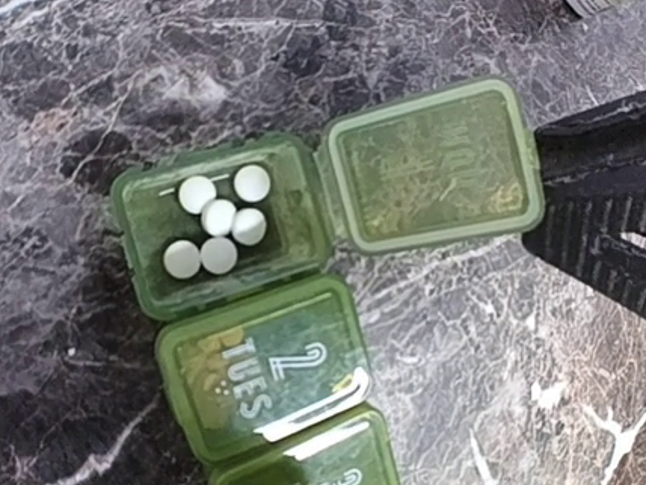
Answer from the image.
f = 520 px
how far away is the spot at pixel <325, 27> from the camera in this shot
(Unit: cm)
From where the picture was taken, the spot at pixel <325, 27> is about 13.1 centimetres away.
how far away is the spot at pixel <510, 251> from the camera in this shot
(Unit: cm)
From where the picture was taken, the spot at pixel <510, 251> is about 15.8 centimetres away.
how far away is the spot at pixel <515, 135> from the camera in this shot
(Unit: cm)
From where the picture was taken, the spot at pixel <515, 135> is about 9.0 centimetres away.
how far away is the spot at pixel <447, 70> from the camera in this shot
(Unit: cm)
From where the picture was taken, the spot at pixel <447, 70> is about 14.9 centimetres away.
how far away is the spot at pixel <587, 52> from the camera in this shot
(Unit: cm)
From where the picture was taken, the spot at pixel <587, 52> is about 18.5 centimetres away.
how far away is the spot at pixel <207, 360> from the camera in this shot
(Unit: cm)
From where the picture was taken, the spot at pixel <207, 360> is about 9.1 centimetres away.
